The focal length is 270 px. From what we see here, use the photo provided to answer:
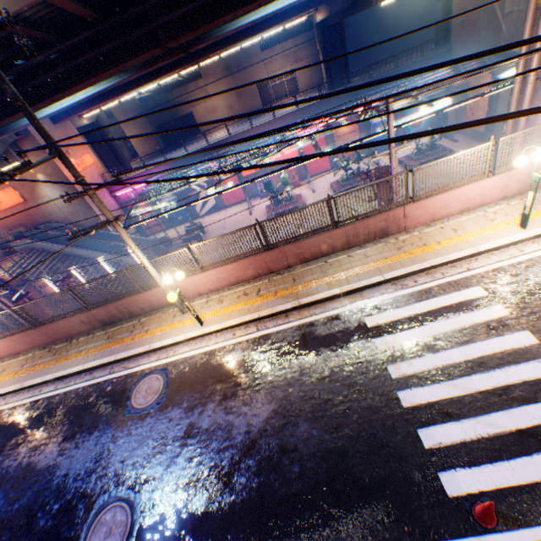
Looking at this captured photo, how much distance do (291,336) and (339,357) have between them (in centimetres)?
159

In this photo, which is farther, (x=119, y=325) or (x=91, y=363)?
(x=119, y=325)

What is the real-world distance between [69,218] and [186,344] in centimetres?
2697

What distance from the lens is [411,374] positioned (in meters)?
6.24

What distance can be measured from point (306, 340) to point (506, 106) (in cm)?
2563

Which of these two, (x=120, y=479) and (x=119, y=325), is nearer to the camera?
(x=120, y=479)

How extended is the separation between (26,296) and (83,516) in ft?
39.4

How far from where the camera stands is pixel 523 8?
1803cm

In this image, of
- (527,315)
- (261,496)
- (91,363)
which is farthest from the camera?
(91,363)

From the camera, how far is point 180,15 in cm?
980

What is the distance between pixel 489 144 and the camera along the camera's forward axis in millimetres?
8055

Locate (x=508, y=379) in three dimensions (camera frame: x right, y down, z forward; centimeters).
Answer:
(487, 224, 554)

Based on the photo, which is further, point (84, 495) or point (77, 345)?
point (77, 345)

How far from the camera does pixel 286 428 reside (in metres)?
6.24

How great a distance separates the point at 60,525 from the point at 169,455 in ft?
9.08

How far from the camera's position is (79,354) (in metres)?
10.6

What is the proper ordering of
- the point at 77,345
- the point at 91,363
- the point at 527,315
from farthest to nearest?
the point at 77,345, the point at 91,363, the point at 527,315

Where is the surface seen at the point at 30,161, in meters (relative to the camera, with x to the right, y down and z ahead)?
(-4.70, -2.13, 5.30)

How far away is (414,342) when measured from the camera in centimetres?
677

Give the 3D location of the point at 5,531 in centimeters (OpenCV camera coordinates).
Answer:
(-645, 635, 658)

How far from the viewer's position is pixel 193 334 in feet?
30.6

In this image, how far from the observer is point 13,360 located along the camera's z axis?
11820mm

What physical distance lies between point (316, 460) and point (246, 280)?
6327 millimetres
